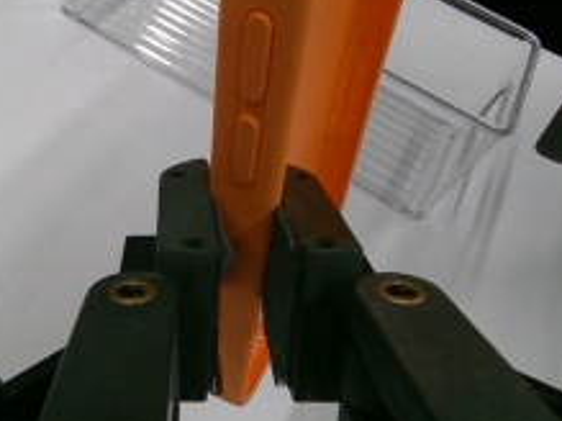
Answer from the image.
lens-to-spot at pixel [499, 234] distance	339mm
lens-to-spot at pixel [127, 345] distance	61mm
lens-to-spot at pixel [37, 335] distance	218mm
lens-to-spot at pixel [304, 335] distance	83mm
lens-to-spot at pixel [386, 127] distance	359mm
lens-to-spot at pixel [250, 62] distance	81mm
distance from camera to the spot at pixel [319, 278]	82mm
